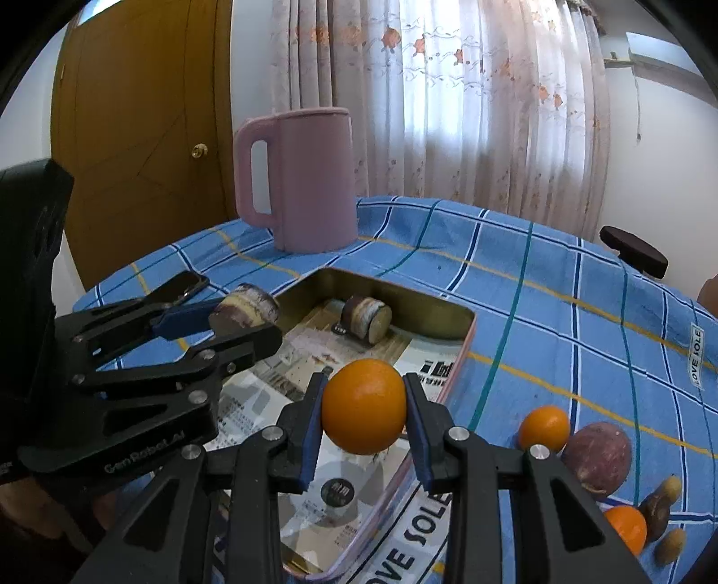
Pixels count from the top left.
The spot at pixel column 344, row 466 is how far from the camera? Approximately 14.4 centimeters.
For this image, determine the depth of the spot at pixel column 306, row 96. 70.8 centimeters from the camera.
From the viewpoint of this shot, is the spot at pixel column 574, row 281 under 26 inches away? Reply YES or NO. YES
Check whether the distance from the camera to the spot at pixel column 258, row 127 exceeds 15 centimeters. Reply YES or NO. YES
